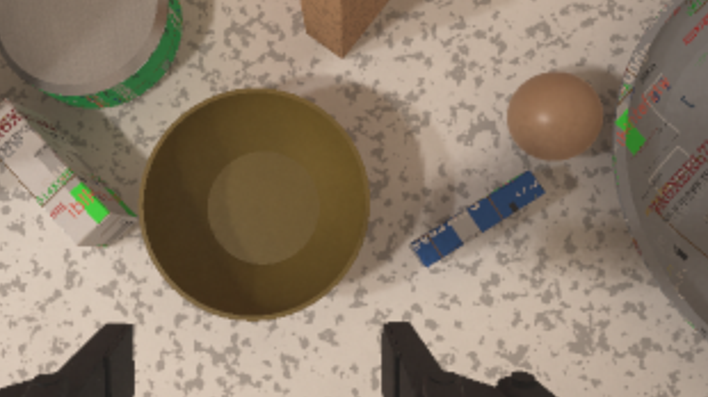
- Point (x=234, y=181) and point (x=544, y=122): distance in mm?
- 140 mm
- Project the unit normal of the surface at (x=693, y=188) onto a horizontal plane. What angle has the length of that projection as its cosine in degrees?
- 90 degrees
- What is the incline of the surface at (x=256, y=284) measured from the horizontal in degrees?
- 50 degrees
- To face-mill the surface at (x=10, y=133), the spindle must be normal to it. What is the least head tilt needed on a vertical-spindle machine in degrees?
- 0 degrees
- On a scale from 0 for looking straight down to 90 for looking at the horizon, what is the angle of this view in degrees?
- 5 degrees
